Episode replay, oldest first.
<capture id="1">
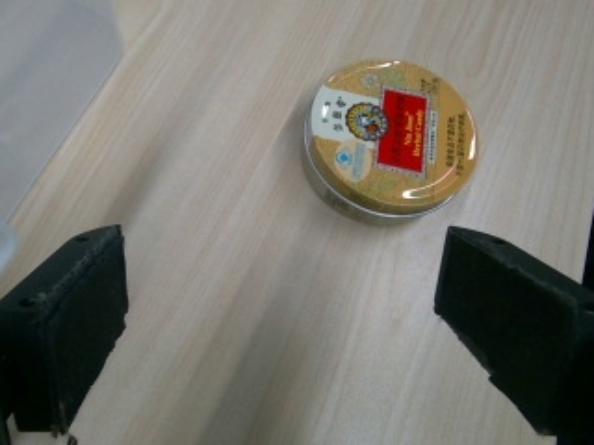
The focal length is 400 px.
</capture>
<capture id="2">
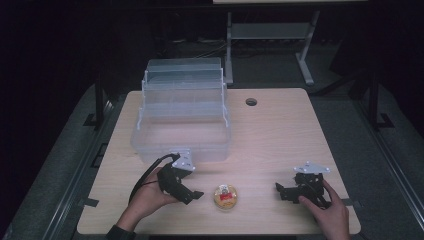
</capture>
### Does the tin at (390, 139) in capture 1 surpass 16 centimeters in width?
No

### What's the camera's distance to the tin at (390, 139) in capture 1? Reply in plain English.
Judging by eye, the tin at (390, 139) in capture 1 is 16 centimeters from the camera.

